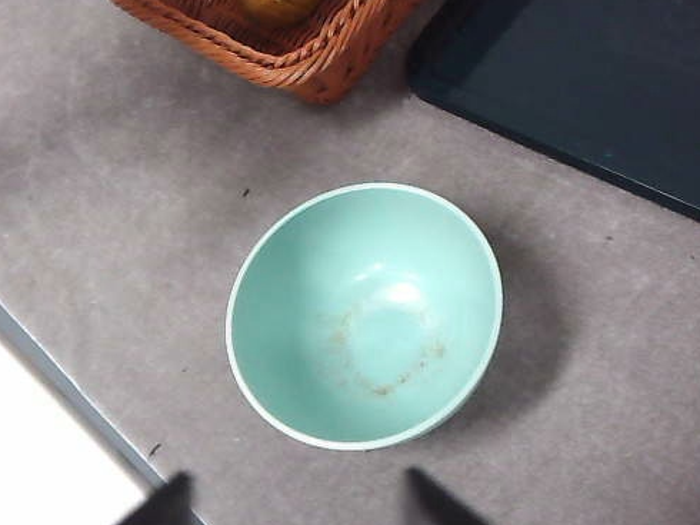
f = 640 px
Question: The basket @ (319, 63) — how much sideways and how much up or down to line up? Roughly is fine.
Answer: Right: 12 millimeters and up: 82 millimeters

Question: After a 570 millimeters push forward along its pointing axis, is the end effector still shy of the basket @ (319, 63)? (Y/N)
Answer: N

